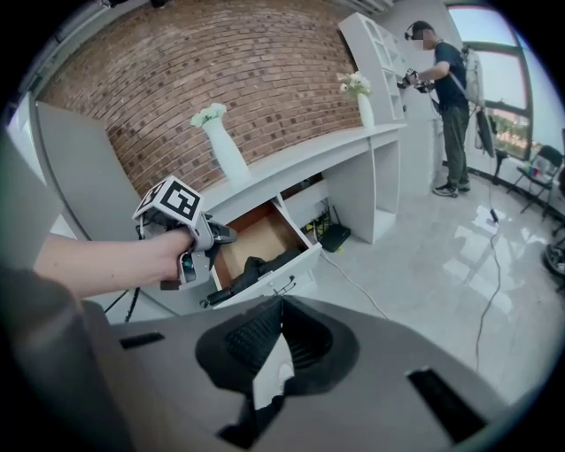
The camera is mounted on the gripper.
> Tell me the distance from the camera to the black umbrella seen at 253,268. (Unit: cm)
34.6 cm.
> Which object has the greater depth, the open drawer seen at 267,282 or pixel 301,140?
Pixel 301,140.
> Estimate how far from the lens pixel 296,201 is. (Unit: cm)
96.7 cm.
> What's the camera-distance offset of pixel 376,207 beyond pixel 364,141 in cm?
50.6 cm.
> So how far away from us is pixel 191,299 in this picture in cm?
59.1 cm.
> What is the distance between the camera and pixel 218,320 in cm?
6.1 cm.
> How far away from the viewer does pixel 278,195 sit in cm?
43.8 cm.
